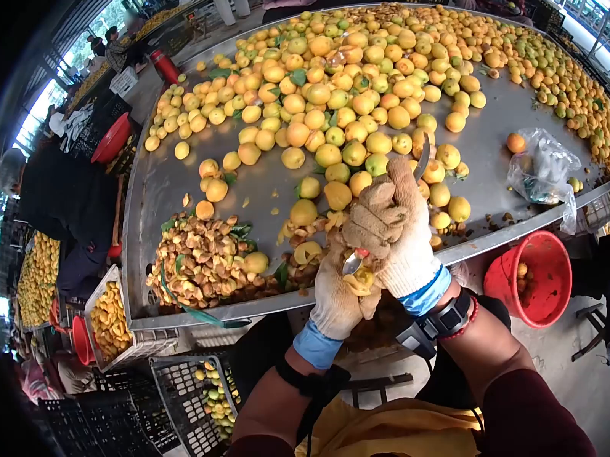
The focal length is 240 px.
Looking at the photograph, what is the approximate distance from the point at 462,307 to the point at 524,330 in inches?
32.49

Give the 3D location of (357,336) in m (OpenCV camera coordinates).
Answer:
(0.140, 0.301, 0.593)

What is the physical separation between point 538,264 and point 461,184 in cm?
60.0

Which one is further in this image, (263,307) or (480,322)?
(263,307)

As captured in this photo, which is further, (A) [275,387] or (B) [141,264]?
(B) [141,264]

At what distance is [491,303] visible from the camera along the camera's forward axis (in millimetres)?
280

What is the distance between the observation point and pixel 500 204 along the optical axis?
1.236 feet

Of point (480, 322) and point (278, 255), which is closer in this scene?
point (480, 322)

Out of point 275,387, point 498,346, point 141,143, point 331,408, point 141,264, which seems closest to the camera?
point 498,346

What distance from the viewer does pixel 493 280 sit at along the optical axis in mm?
600

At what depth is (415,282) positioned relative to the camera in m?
0.225

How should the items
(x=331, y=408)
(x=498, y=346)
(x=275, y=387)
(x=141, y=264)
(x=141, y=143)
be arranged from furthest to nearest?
(x=141, y=143), (x=141, y=264), (x=331, y=408), (x=275, y=387), (x=498, y=346)

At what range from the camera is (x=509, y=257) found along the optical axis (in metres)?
0.540

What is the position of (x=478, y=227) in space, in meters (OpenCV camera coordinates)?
(0.335, -0.004, 0.365)

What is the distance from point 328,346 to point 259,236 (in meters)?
0.270

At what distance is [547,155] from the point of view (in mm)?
299

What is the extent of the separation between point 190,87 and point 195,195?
560 millimetres

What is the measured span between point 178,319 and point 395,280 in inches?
16.35

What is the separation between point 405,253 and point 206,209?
0.439 metres

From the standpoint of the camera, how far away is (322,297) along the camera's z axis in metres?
0.275

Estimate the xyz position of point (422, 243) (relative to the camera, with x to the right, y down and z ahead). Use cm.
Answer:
(12.1, 1.5, 22.1)

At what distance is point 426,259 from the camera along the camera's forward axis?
22.4 cm

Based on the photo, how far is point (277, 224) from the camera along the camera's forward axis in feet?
1.544
